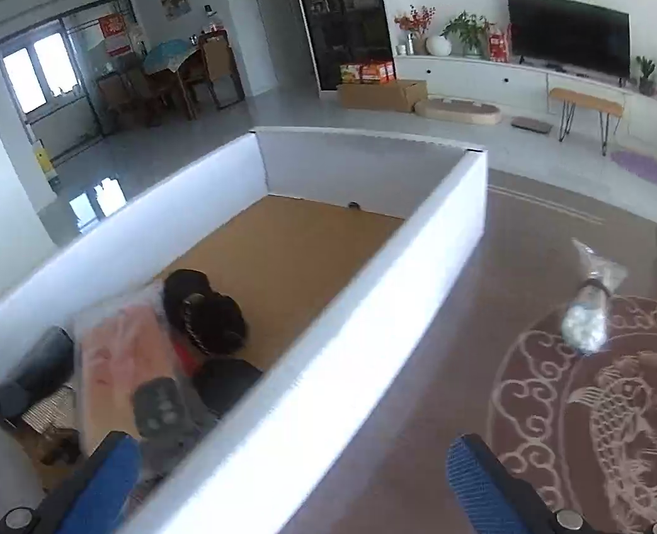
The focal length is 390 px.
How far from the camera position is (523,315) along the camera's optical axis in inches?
12.49

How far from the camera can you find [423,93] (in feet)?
8.990

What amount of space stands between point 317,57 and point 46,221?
2.702 m

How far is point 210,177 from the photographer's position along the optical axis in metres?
0.465

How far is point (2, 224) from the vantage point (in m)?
1.414

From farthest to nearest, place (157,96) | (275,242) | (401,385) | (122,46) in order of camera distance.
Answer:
1. (122,46)
2. (157,96)
3. (275,242)
4. (401,385)

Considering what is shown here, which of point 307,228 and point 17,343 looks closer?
point 17,343

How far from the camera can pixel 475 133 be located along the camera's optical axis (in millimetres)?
2248

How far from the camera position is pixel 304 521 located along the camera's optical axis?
20.3cm

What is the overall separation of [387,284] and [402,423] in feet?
0.346

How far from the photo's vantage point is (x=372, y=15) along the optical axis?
8.884ft

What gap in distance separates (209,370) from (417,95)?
114.25 inches

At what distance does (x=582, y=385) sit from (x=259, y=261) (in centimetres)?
34.7

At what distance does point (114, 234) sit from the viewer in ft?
1.217

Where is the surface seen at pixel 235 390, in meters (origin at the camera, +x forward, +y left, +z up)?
(0.255, 0.064, -0.085)

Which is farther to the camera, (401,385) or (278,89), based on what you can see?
(278,89)

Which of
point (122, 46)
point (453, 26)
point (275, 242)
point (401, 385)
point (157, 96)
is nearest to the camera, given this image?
point (401, 385)

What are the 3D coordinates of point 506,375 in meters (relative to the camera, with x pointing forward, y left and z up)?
(0.270, -0.140, -0.079)

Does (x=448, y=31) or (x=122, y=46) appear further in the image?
(x=122, y=46)

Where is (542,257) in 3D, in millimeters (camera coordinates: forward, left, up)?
(380, -234, 18)

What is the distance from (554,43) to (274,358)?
2.928 m

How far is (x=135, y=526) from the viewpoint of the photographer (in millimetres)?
114

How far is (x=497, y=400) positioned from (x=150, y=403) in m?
0.243
